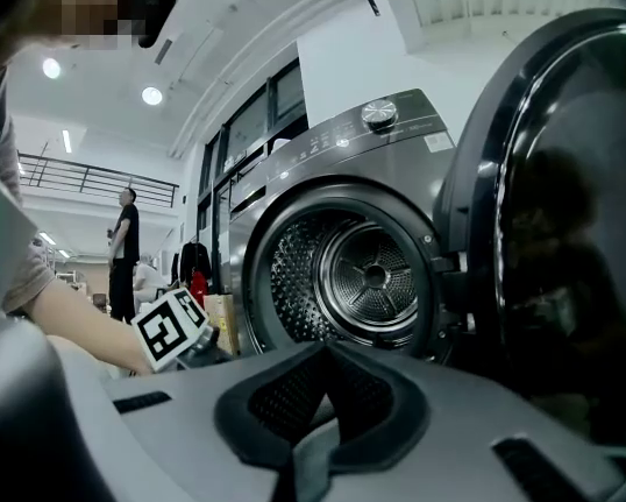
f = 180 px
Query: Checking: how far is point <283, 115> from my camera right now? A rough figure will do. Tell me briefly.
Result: That's 2.49m.
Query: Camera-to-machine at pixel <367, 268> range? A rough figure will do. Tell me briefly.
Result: 0.74m.
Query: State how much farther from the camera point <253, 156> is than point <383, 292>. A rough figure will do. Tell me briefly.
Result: 1.88m, approximately.
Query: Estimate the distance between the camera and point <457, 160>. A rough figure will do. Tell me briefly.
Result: About 0.14m.
